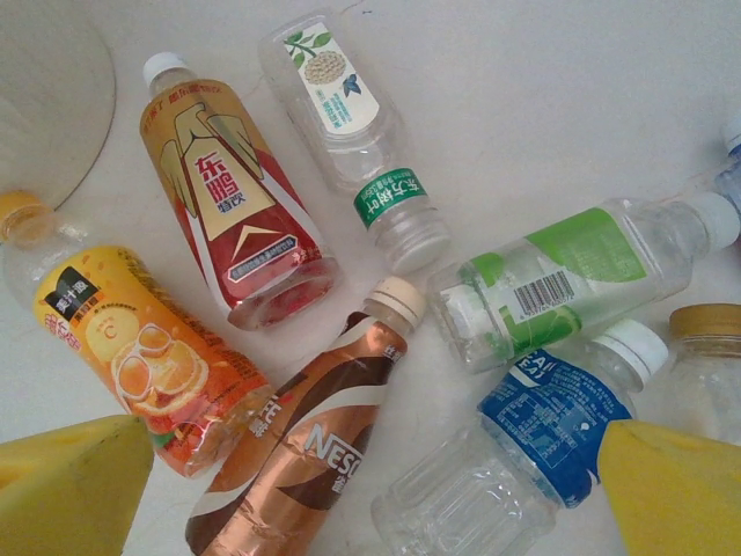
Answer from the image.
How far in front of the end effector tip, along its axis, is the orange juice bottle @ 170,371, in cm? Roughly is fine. 11
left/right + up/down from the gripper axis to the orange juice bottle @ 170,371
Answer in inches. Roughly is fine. 4 left; 3 down
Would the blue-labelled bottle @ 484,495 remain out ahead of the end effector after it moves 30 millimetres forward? Yep.
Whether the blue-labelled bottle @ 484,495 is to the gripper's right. Yep.
